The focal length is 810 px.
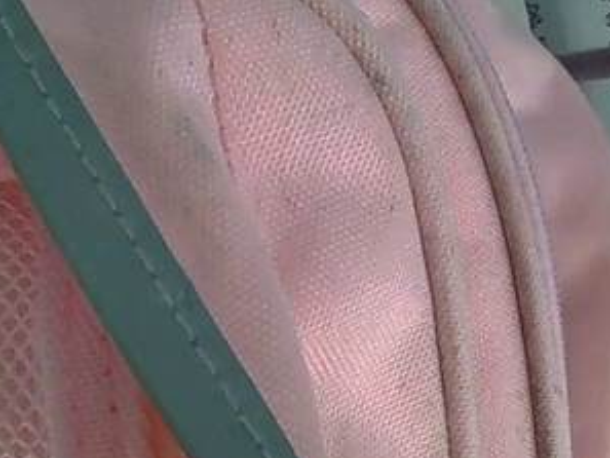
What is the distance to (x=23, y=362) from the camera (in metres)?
0.10

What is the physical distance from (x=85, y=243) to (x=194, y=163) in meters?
0.02

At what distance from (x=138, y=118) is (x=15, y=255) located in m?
0.02

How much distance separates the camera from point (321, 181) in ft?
0.35

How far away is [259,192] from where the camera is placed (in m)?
0.10

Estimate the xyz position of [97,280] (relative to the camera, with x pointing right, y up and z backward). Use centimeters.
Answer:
(-2.0, -0.5, -7.8)

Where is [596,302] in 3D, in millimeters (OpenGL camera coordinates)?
(51, -13, -139)

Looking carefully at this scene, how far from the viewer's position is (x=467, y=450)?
113 mm

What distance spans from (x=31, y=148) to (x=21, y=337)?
0.03m

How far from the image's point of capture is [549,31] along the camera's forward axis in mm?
831

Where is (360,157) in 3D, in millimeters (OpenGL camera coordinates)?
(8, 10, -110)

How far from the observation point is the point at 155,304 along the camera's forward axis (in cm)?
7.8

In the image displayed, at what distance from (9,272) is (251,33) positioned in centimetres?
4.3

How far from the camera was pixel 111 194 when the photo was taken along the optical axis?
0.270 ft

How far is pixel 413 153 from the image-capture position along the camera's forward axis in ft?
0.37

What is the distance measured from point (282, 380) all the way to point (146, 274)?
0.02 meters

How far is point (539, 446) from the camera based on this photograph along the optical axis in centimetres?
12.4
